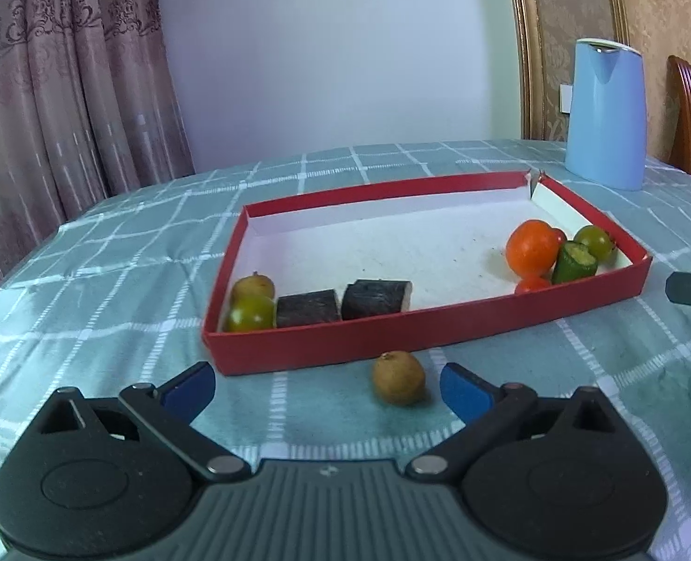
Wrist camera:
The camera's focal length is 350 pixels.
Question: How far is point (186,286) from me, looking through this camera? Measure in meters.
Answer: 0.27

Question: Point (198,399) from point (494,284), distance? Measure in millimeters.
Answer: 201

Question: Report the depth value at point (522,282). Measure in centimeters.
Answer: 19

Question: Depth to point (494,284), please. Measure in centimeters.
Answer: 23

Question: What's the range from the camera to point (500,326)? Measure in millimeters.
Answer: 183

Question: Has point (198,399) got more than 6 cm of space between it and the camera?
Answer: yes

